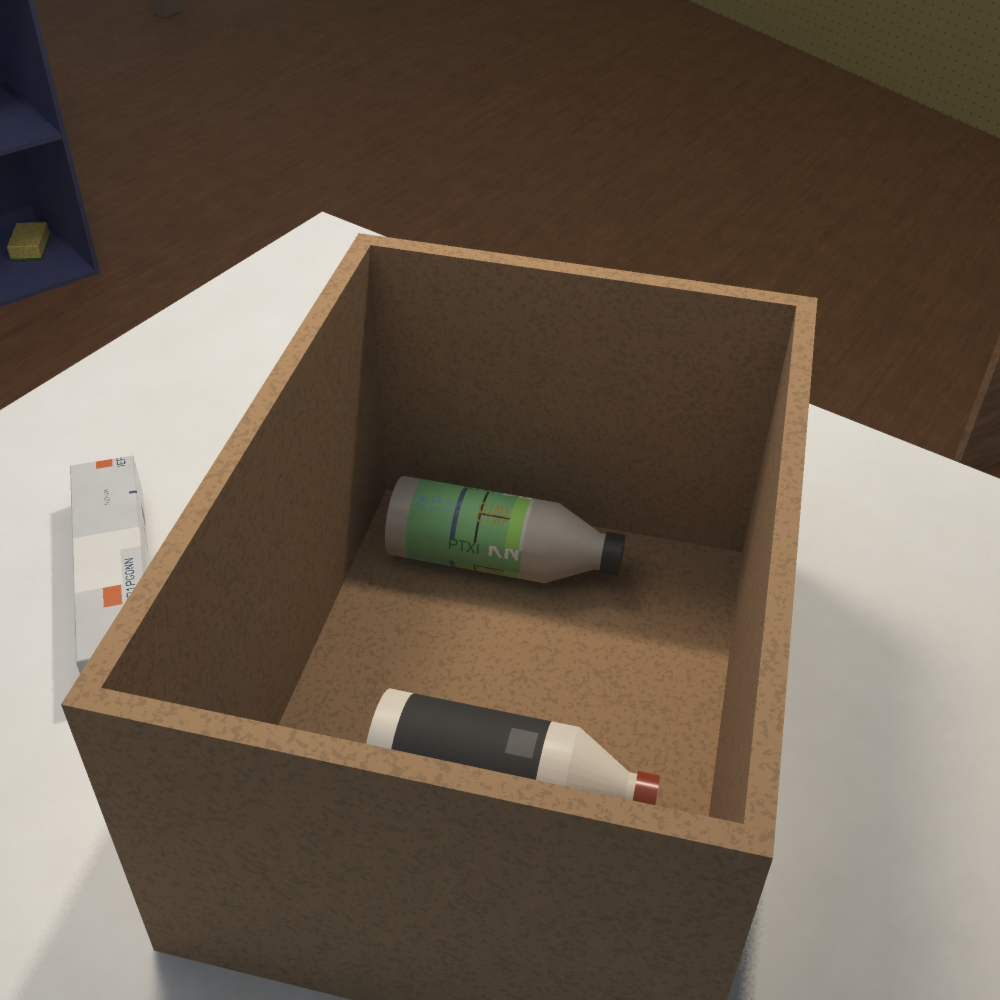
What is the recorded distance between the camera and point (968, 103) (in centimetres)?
320.1

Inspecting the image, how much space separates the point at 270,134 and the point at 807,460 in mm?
2481

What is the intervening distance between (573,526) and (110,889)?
0.372 m

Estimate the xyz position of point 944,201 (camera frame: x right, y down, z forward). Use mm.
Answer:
(1082, -726, 2917)

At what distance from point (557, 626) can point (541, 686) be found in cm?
5.4

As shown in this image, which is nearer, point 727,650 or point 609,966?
point 609,966

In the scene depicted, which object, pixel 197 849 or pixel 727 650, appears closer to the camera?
pixel 197 849

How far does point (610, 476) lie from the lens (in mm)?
869

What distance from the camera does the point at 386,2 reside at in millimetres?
3791

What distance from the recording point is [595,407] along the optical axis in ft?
2.724

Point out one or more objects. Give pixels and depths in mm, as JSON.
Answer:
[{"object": "box", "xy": [105, 546], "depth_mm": 833}]

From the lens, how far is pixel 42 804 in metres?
0.725

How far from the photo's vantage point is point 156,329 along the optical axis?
1.089m

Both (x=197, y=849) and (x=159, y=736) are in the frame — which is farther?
(x=197, y=849)

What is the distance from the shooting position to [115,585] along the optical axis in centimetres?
80.6

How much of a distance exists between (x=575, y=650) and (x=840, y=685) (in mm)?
178

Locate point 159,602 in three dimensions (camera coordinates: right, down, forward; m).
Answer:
(-0.159, 0.048, 0.559)

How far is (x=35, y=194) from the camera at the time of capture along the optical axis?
2739mm
